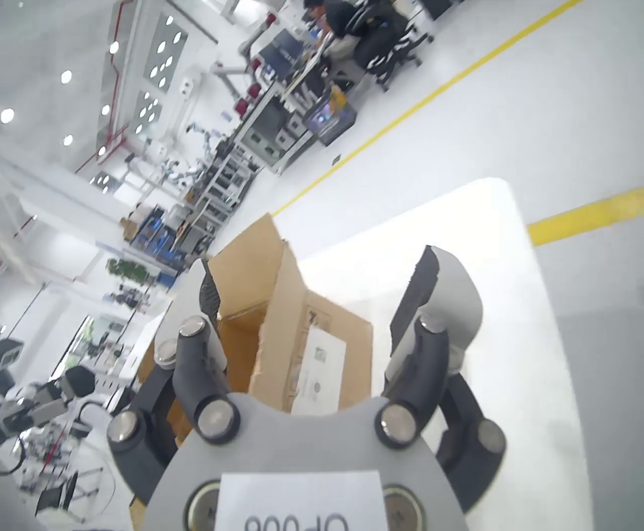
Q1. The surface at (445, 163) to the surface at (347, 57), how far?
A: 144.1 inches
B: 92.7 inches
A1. B

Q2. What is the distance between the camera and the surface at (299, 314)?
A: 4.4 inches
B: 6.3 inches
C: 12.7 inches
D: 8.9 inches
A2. C

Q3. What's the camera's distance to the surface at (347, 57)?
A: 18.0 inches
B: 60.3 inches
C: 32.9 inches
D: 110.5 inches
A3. D

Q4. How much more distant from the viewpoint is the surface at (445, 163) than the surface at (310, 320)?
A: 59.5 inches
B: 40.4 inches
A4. B

